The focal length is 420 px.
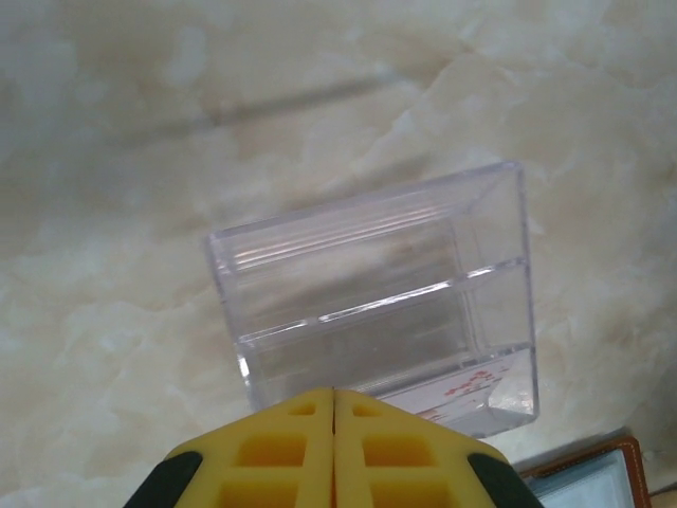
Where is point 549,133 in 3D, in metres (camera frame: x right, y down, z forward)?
(0.108, -0.061, 0.204)

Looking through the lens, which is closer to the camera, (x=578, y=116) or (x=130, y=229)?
(x=130, y=229)

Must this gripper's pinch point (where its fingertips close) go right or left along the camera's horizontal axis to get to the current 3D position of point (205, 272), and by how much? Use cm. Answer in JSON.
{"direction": "left", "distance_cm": 5.5}

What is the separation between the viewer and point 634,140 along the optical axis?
213 millimetres

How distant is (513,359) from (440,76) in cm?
12.9

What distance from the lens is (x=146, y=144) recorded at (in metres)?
0.171

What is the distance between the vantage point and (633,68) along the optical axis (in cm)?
21.0

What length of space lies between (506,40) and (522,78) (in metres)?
0.019

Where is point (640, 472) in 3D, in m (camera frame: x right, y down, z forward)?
(0.166, 0.115, 0.221)

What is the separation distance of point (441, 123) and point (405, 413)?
0.500ft

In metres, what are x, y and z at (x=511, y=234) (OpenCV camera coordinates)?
(0.088, -0.011, 0.204)

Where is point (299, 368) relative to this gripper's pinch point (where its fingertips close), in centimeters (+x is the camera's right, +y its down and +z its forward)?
(-1.5, 1.6, 9.5)

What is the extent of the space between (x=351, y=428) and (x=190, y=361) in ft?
0.417

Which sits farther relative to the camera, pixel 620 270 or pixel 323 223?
pixel 620 270

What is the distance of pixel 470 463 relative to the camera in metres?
0.061

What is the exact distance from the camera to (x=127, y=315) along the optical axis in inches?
6.86

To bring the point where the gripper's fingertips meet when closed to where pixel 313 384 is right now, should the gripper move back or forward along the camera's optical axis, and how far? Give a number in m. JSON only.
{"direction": "forward", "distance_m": 0.097}

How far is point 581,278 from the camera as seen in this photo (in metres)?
0.212

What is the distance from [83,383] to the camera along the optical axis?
173 millimetres

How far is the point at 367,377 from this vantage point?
19.5cm

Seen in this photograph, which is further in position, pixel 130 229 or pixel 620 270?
pixel 620 270

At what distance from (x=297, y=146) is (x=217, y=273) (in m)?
0.065

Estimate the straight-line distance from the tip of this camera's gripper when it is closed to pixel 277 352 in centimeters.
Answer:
9.6

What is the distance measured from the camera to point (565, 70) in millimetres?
203

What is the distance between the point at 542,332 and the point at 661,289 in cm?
7.5
